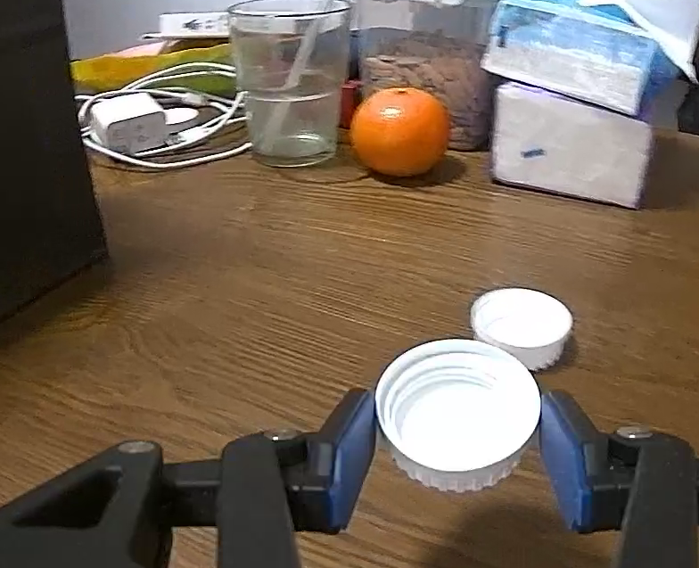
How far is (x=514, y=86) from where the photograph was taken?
38.8cm

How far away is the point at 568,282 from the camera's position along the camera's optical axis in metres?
0.323

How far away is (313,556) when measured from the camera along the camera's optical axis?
19.7 centimetres

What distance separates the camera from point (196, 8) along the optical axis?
9.760ft

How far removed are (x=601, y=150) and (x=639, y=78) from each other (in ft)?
0.173

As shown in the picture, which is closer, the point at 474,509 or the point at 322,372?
the point at 474,509

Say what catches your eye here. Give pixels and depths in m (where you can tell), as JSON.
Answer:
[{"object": "food jar", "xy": [429, 59], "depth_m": 0.449}, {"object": "white bottle cap", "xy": [460, 413], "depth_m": 0.144}, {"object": "glass", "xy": [291, 81]}, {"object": "wooden table", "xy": [197, 308], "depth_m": 0.315}]

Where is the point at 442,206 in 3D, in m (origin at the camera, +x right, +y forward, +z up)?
(0.056, 0.399, 0.047)

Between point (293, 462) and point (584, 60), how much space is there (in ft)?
1.093

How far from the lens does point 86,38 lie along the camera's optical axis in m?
3.407

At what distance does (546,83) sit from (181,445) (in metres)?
0.293

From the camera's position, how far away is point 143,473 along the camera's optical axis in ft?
0.302

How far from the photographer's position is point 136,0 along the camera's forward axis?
311.7 centimetres

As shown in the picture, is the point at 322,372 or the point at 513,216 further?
the point at 513,216

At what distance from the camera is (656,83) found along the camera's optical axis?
0.356 m

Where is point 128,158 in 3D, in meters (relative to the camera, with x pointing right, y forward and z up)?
(-0.158, 0.449, 0.086)

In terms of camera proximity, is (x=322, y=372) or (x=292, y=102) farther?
(x=292, y=102)

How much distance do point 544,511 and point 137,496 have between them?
16.0 centimetres
